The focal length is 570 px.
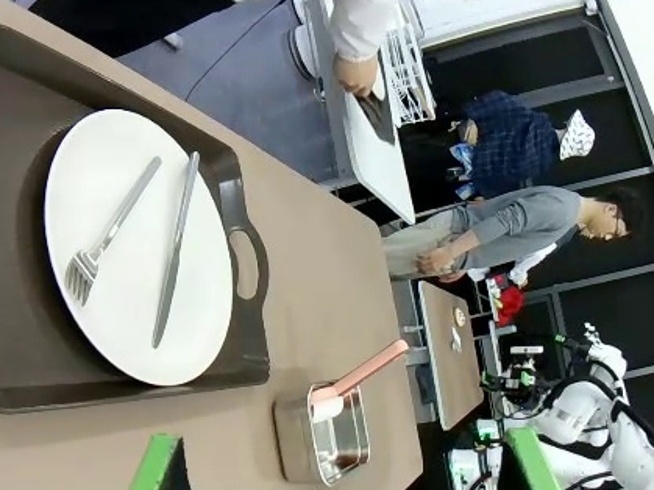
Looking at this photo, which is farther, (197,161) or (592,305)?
(592,305)

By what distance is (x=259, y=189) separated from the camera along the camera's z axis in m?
0.783

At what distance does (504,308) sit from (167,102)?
4.098 meters

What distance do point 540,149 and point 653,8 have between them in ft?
9.116

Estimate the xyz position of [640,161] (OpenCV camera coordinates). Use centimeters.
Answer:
(264.2, -74.8, 427.3)

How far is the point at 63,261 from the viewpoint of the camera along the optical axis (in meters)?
0.401

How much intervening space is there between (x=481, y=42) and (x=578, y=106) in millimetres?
1129

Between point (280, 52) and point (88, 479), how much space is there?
9.892ft

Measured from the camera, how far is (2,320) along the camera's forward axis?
0.346m

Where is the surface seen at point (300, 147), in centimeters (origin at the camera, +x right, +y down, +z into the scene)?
(-14.5, -53.3, 306.5)

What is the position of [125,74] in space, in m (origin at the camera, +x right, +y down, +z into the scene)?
(-0.209, -0.181, 0.551)

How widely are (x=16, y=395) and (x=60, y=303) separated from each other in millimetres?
87

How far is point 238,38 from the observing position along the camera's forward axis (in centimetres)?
265.9

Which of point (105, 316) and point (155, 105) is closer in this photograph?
point (105, 316)

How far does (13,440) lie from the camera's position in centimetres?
33.0

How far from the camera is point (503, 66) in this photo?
494.7cm

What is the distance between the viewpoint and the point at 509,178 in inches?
112.21

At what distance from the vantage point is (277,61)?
304.4cm

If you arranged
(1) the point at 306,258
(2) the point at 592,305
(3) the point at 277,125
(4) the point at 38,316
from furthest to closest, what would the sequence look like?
(2) the point at 592,305
(3) the point at 277,125
(1) the point at 306,258
(4) the point at 38,316

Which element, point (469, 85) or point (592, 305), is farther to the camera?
point (469, 85)

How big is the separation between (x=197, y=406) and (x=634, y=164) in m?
4.726

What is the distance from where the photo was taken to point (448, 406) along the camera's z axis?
2134 millimetres

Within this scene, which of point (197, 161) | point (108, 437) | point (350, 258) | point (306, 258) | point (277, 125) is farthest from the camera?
point (277, 125)
